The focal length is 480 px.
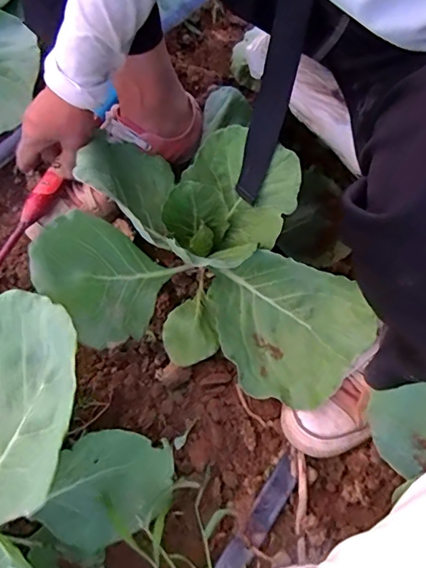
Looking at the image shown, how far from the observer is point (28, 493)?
34.2cm

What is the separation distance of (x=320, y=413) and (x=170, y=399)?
0.153m

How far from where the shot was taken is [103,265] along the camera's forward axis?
1.529 feet

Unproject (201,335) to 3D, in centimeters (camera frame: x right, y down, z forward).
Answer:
(-1.2, 5.3, 50.7)

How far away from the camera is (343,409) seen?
464 millimetres

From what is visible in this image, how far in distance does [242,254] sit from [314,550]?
0.265 meters

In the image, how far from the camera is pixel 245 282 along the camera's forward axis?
50.7 cm

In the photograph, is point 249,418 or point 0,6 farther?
point 0,6

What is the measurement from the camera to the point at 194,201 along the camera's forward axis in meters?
0.485

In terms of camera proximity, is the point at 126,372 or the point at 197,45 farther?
the point at 197,45

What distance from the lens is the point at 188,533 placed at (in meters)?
0.458

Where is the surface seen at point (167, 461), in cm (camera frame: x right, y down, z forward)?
(-4.1, 15.8, 44.1)

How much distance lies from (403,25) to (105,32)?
267 mm

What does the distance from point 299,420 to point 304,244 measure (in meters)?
0.210

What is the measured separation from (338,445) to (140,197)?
1.041 ft

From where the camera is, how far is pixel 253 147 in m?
0.450

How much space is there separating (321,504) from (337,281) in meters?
0.210

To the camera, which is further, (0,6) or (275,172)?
(0,6)

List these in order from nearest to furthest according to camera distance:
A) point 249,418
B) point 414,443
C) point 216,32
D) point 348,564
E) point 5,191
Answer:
point 348,564
point 414,443
point 249,418
point 5,191
point 216,32

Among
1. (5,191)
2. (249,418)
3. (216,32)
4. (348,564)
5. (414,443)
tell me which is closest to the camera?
(348,564)

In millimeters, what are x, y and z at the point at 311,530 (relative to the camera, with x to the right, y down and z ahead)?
(86, 215, 440)

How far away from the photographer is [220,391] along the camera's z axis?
1.651 ft

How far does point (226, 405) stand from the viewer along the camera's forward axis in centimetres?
50.4
